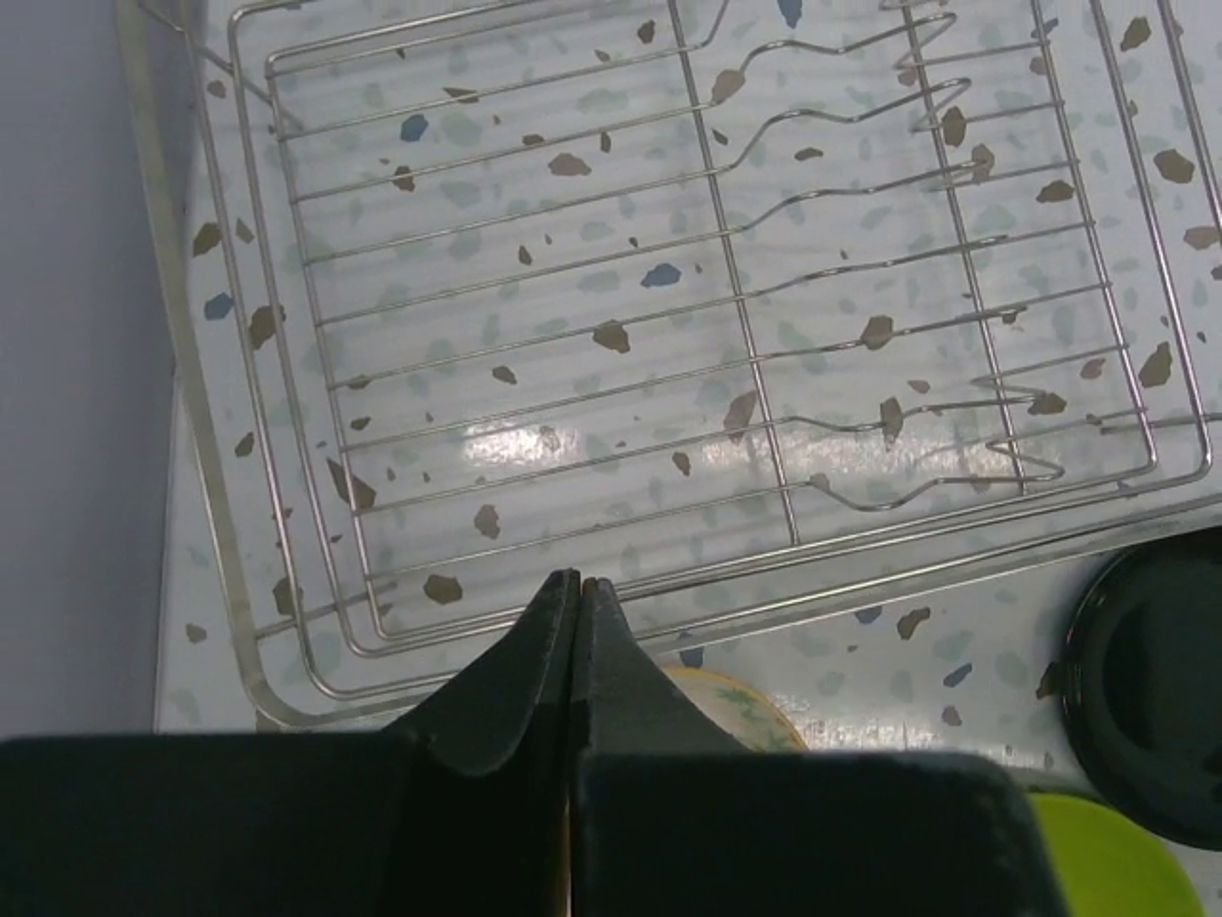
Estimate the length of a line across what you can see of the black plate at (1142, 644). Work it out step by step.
Physical size: about 12.8 cm
Edges: (1141, 547), (1141, 824)
Apparent size = 824 - 547 = 277 px
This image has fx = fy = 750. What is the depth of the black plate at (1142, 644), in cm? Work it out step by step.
Depth = focal length * physical size / apparent size = 750 * 12.8 / 277 = 34.7 cm
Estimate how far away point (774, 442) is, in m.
0.365
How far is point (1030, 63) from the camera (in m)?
0.374
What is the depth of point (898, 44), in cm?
37.5
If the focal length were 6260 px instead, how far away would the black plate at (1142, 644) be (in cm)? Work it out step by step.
Depth = focal length * physical size / apparent size = 6260 * 12.8 / 277 = 289.3 cm
